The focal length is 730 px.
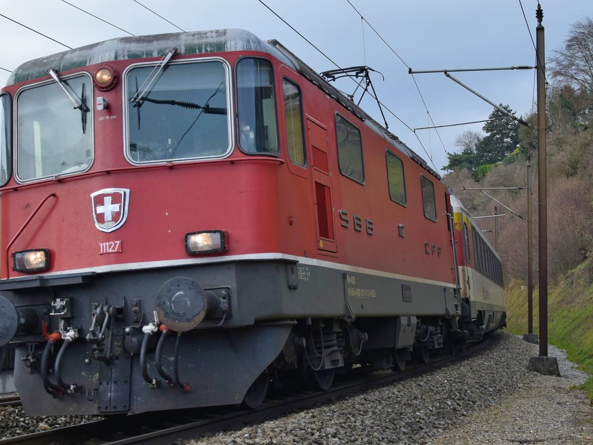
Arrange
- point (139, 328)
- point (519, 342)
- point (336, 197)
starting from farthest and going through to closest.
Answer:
point (519, 342) > point (336, 197) > point (139, 328)

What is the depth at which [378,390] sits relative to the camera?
882cm

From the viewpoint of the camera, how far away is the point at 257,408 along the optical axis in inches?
282

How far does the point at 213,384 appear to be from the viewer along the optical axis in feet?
20.5

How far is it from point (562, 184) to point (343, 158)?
123 ft

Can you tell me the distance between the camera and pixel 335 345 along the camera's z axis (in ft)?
26.4

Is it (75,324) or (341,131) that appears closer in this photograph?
(75,324)

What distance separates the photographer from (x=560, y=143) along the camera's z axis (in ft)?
179

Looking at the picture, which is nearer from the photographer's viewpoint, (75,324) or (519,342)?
(75,324)

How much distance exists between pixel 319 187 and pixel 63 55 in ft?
9.38

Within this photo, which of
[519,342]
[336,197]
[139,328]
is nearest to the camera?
[139,328]

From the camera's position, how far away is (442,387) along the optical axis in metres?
9.50

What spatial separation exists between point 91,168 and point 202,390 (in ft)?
7.22

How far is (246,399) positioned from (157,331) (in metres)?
1.33

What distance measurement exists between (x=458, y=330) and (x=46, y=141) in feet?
31.6

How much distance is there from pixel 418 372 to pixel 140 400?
7019 millimetres

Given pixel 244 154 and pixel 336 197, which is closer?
pixel 244 154

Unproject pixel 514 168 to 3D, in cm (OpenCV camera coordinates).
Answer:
(2088, -518, 6987)

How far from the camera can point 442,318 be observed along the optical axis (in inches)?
545

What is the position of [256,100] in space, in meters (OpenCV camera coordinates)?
(-0.36, -1.10, 6.61)

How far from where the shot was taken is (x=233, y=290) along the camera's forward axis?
607 centimetres

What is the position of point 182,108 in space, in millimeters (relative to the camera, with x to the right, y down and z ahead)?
(-1024, -1027, 6557)

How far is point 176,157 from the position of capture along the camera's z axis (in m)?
6.46
